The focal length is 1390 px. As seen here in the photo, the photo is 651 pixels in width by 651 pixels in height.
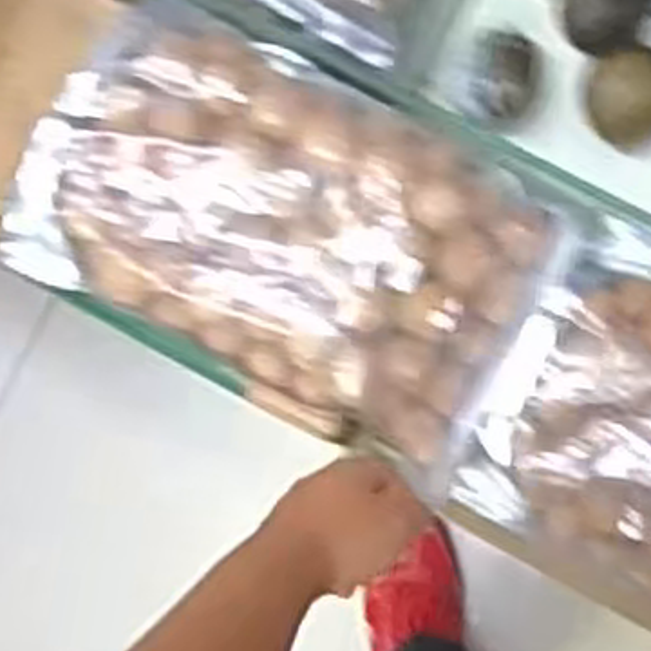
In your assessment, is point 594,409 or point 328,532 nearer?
point 328,532

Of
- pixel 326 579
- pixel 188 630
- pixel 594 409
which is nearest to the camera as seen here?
pixel 188 630

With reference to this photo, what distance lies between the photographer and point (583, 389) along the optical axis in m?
0.820

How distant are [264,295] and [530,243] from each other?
0.537ft

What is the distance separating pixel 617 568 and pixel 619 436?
8.4cm

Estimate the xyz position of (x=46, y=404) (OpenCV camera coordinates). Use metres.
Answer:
(-0.303, 0.087, 1.541)

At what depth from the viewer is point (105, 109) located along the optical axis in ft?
2.754

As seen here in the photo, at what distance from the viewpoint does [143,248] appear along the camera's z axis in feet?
2.779

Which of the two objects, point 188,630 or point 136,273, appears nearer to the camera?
point 188,630

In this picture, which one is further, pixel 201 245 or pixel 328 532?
pixel 201 245

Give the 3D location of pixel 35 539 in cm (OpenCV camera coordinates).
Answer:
(-32.1, 23.9, 155.7)

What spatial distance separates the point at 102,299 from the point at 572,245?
0.287 metres

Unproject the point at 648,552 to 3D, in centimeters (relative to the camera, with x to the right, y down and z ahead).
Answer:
(19.5, 13.7, 81.9)

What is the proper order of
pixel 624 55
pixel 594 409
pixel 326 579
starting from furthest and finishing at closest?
pixel 624 55 → pixel 594 409 → pixel 326 579

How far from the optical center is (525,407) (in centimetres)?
82.3

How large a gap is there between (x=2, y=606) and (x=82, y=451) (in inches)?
7.68

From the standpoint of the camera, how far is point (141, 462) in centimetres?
155.3

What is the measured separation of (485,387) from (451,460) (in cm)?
5.1

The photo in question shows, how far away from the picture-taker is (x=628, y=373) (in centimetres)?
81.6

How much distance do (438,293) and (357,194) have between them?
0.076 meters

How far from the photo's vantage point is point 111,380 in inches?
60.71

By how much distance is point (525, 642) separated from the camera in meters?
1.460

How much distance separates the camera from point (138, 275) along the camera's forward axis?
0.854 meters
